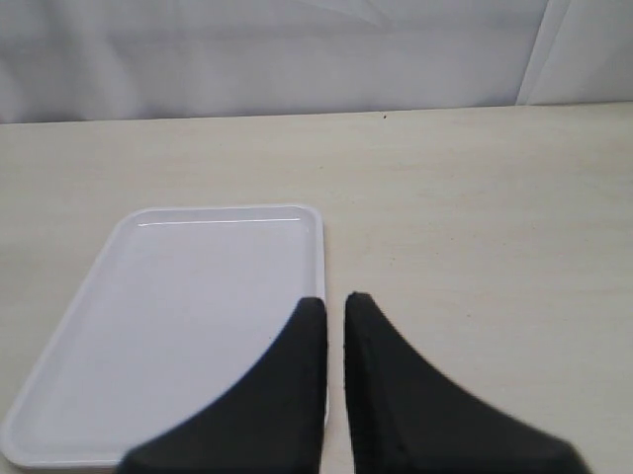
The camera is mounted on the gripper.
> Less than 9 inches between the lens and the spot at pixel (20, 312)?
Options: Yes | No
No
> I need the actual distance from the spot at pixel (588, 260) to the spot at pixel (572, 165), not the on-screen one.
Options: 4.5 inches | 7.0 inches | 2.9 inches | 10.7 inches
7.0 inches
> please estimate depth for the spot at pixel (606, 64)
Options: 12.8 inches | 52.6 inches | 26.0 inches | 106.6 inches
26.0 inches
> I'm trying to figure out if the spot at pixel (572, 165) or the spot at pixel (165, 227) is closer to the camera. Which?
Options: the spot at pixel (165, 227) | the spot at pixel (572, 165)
the spot at pixel (165, 227)
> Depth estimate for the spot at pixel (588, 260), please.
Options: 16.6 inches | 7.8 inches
16.6 inches
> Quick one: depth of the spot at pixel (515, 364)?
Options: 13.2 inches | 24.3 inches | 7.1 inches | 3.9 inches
13.2 inches
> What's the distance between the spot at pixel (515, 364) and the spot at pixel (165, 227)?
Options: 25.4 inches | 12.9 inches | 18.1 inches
12.9 inches
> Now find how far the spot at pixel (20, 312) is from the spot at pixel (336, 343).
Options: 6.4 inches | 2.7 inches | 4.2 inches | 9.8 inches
9.8 inches
